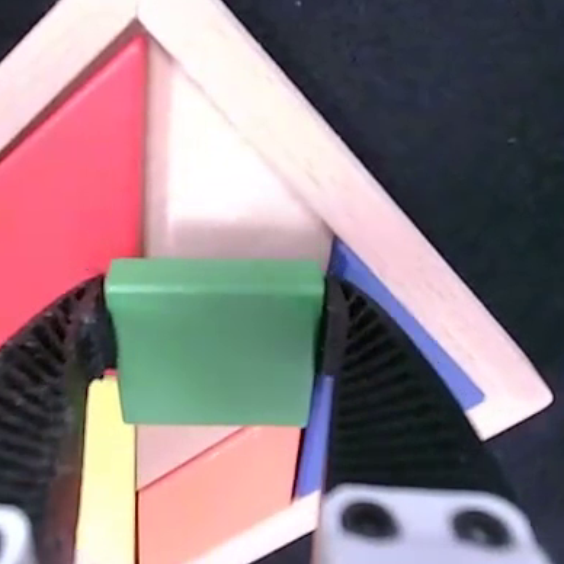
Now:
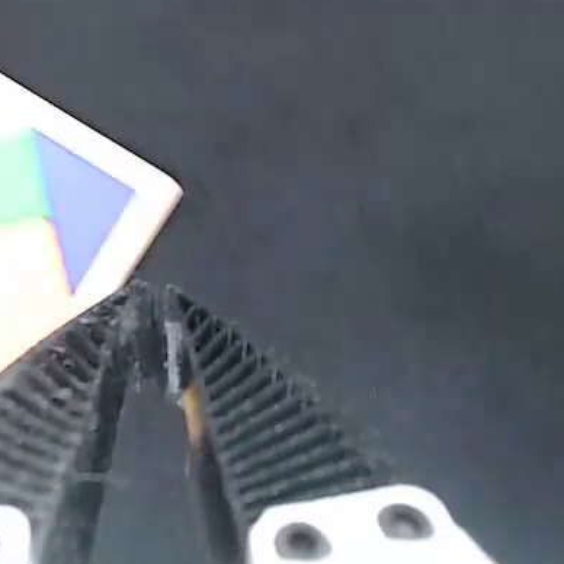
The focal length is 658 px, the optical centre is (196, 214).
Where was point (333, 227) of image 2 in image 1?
out of view
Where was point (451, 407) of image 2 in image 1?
out of view
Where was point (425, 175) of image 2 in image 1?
out of view
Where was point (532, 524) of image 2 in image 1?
out of view
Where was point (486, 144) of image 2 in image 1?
out of view
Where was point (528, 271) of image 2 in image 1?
out of view
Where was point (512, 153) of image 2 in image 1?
out of view
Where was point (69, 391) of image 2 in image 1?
on the gripper
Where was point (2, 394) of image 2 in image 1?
on the gripper
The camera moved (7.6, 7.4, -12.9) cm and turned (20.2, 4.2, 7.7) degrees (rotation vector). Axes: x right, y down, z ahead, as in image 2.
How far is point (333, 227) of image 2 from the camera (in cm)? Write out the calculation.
In image 1: out of view, so can't triangulate
Depth ≈ 26.8 cm
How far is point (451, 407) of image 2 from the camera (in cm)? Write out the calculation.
In image 1: out of view, so can't triangulate
Depth ≈ 28.1 cm
